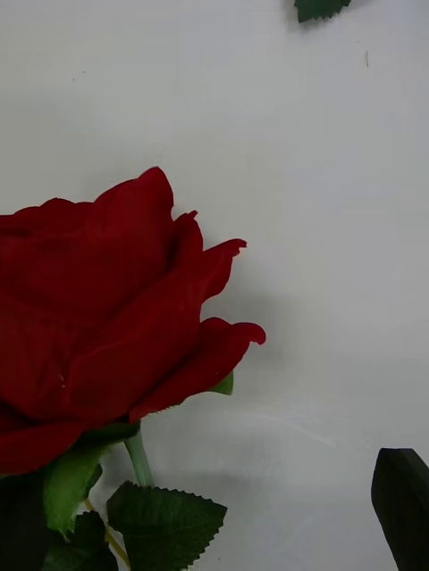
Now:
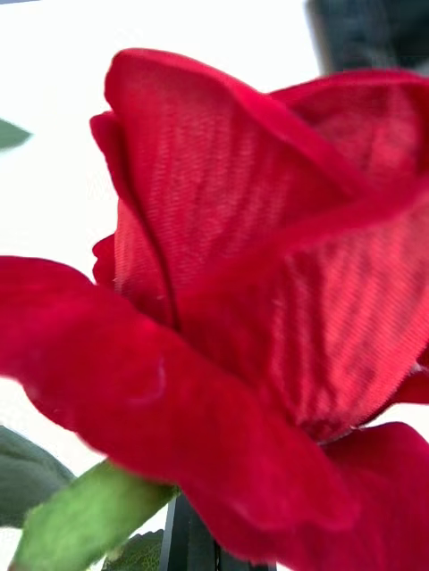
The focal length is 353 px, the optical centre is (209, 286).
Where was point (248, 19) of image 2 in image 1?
out of view
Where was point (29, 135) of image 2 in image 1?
out of view
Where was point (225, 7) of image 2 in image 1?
out of view
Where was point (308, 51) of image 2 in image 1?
out of view
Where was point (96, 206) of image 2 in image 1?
out of view
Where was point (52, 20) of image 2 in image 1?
out of view
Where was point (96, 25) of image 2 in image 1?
out of view
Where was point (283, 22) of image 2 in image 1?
out of view
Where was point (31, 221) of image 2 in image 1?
out of view
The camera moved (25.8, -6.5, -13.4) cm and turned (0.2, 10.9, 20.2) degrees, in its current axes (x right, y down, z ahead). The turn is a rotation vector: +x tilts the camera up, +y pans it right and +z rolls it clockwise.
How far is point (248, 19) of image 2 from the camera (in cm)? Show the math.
Same point in image 1: out of view, so can't triangulate
Depth by eye ≈ 35.3 cm
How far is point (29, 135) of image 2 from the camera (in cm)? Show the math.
Same point in image 1: out of view, so can't triangulate
Depth by eye ≈ 30.0 cm
